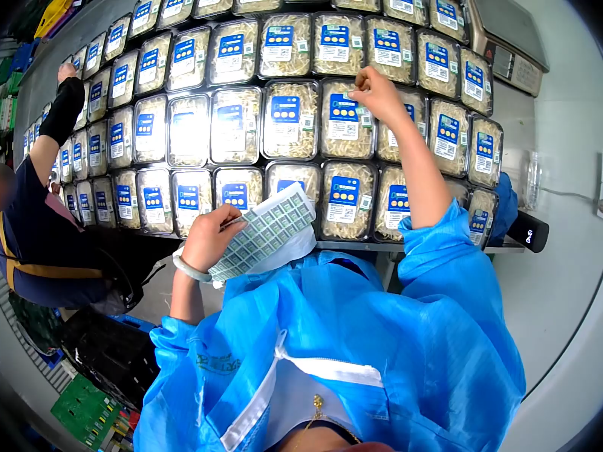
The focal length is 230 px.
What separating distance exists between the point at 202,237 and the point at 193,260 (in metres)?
0.038

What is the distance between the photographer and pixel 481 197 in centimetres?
46.0

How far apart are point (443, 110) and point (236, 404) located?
0.623 m

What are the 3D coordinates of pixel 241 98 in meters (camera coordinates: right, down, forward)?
(-0.129, -0.279, 0.438)

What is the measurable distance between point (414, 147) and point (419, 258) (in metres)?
0.171

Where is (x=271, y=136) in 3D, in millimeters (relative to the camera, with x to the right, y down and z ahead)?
(-62, -189, 462)

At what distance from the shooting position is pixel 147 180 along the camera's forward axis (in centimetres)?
50.3

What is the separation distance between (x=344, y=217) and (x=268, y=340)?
1.160 ft

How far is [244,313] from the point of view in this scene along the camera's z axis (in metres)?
0.261

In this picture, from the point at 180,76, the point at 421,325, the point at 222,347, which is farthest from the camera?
the point at 180,76

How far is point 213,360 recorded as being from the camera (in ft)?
0.717

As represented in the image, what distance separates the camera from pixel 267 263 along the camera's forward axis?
1.574ft

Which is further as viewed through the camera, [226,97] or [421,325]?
[226,97]

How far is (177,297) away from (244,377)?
21.3 centimetres

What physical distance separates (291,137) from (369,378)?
1.453ft

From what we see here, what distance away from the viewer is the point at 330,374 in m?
0.148

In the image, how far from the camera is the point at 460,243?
0.957ft

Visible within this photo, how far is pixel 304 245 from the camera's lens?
0.485 metres

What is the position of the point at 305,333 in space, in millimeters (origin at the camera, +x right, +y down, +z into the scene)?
(4, 107, 215)

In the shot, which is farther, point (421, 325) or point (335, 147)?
point (335, 147)

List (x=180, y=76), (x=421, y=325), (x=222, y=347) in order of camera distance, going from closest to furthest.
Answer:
(x=421, y=325) < (x=222, y=347) < (x=180, y=76)

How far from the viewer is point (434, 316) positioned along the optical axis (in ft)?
0.575
